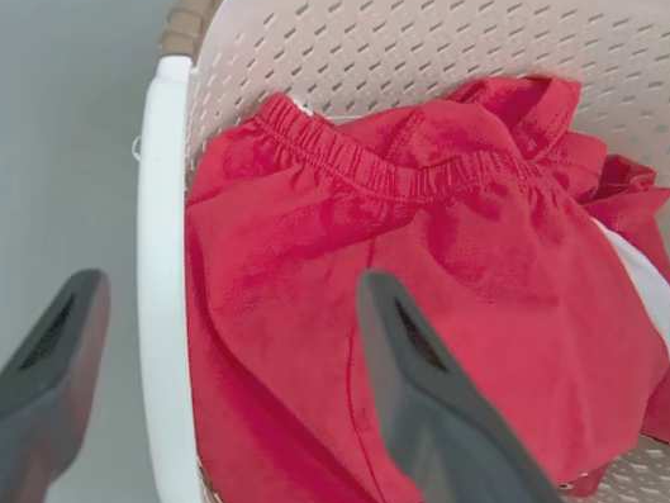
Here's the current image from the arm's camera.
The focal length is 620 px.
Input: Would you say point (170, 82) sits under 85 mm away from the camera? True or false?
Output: false
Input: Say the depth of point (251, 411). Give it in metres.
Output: The depth is 0.20 m.
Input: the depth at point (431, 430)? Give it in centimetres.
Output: That's 8 cm.
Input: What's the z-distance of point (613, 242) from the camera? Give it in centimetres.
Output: 25 cm or so.
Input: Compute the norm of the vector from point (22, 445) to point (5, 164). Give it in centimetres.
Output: Looks like 22 cm.
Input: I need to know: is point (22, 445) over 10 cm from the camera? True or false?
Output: false
